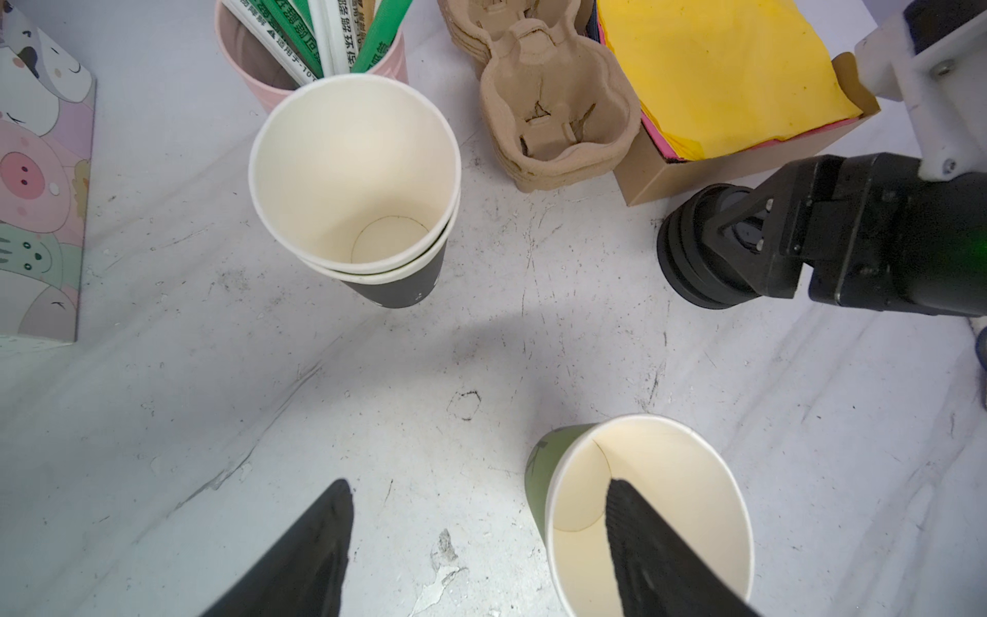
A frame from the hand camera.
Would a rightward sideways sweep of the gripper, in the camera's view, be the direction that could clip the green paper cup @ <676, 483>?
Yes.
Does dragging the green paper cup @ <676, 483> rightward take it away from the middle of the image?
Yes.
